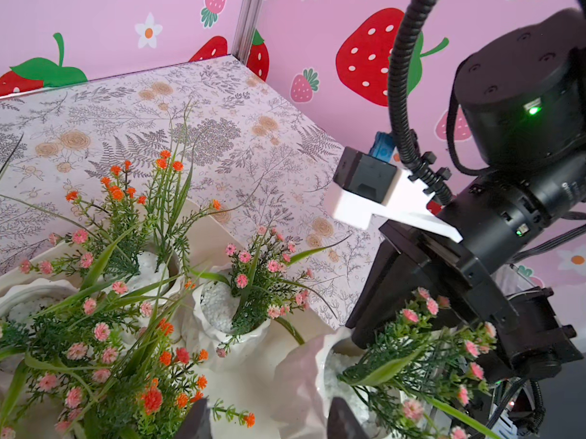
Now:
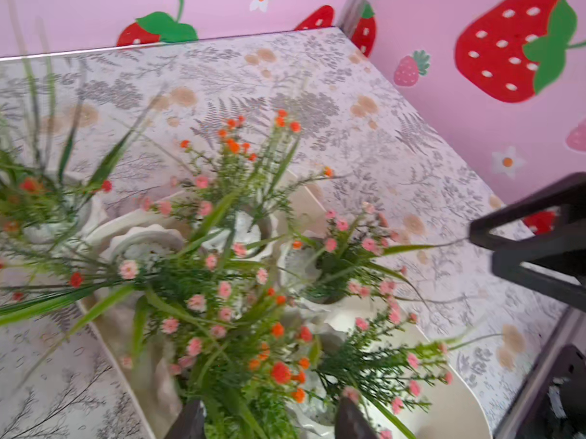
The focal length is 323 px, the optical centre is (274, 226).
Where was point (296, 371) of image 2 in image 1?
[193, 393]
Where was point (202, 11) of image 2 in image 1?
[87, 53]
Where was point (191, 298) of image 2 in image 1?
[70, 348]
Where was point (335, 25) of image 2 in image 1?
[229, 53]
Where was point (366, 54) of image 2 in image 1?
[263, 77]
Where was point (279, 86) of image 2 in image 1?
[178, 117]
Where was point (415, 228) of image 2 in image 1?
[324, 230]
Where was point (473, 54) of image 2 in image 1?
[352, 68]
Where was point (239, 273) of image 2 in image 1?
[125, 312]
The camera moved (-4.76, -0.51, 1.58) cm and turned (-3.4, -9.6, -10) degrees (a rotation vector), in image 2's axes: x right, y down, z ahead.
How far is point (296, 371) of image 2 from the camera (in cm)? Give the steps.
Match in image 1: (193, 393)
Lens distortion: small, but non-square pixels can throw off triangulation
Depth by eye ≈ 20.2 cm
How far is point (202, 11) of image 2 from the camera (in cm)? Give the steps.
Match in image 1: (87, 53)
Lens distortion: small, but non-square pixels can throw off triangulation
Depth by eye ≈ 56.9 cm
